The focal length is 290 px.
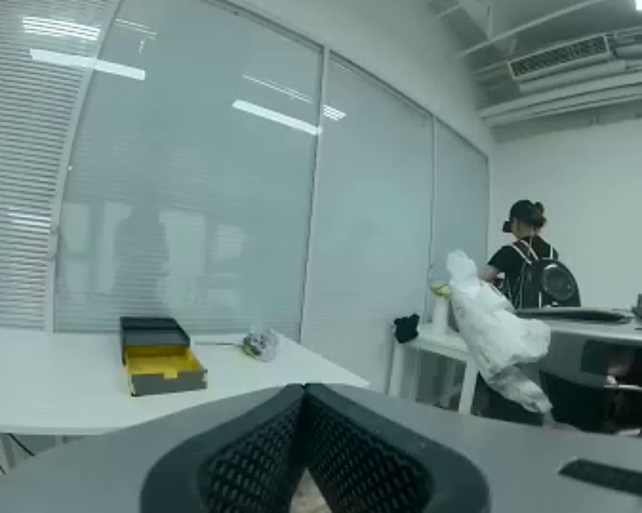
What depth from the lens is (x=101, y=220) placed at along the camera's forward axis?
0.87 metres

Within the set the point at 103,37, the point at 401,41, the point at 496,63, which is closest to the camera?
the point at 103,37

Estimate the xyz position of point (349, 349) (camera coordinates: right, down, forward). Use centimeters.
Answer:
(16.9, 53.9, 162.2)

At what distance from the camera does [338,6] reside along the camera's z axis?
1.50 metres

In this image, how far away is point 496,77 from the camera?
2596mm

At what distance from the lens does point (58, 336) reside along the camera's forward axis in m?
0.73

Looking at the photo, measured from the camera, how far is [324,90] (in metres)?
1.43

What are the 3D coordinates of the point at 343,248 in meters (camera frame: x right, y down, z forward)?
(0.125, -0.041, 1.561)

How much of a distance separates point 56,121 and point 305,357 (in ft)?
4.17

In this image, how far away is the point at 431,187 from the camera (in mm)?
2080

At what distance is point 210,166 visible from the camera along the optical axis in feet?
3.63

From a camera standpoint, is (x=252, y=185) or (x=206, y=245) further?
(x=252, y=185)

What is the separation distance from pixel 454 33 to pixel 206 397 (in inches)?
142.15

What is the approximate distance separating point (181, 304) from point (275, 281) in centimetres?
43.3

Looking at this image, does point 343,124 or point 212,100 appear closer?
point 212,100

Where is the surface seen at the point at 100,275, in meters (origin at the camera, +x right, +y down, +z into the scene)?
(-0.799, 0.073, 0.873)

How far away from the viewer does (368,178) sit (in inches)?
65.59

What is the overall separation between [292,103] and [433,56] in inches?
66.98

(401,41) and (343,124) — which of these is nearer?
(343,124)

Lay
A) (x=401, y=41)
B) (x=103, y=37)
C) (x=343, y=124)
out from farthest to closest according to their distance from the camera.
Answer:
(x=401, y=41), (x=343, y=124), (x=103, y=37)

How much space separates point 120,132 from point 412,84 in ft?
6.46

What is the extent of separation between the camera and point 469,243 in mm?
2484

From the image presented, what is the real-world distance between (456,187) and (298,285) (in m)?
1.73
